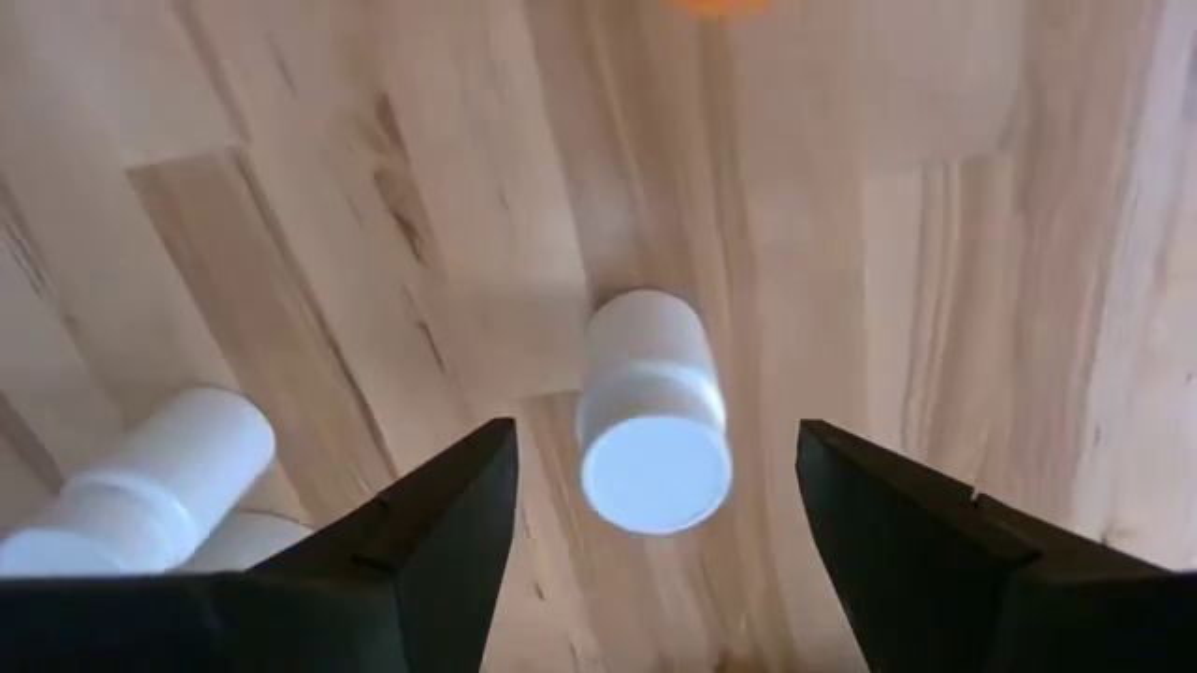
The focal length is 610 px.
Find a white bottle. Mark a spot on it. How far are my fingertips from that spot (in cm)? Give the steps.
Where the fingertips would meet: at (667, 441), depth ≈ 10.9 cm
White bottle: at (139, 507), depth ≈ 17.1 cm
Ahead = object depth - fingertip depth = 17.1 - 10.9 = 6.2 cm
Right of the fingertips ≈ -14.5 cm
Down from the fingertips ≈ 3.0 cm
Distance = √(ahead² + right² + down²) = √(6.2² + (-14.5)² + 3.0²) = 16.1 cm
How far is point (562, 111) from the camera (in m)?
0.170
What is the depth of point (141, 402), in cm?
21.5
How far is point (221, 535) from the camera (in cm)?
22.1
